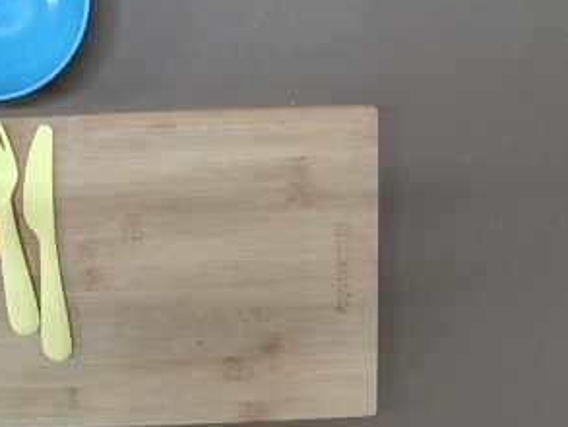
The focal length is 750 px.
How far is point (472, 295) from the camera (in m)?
0.579
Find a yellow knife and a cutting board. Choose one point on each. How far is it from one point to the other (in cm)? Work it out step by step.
Yellow knife: at (37, 177), depth ~ 53.7 cm
Cutting board: at (220, 228), depth ~ 55.1 cm
Offset in the image plane ~ 13.5 cm
Depth offset = 55.1 - 53.7 = 1.4 cm
Distance = sqrt(offset in the image plane**2 + depth offset**2) = sqrt(13.5**2 + 1.4**2) = 13.6 cm
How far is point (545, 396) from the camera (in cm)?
59.7
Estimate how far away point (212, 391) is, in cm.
57.5
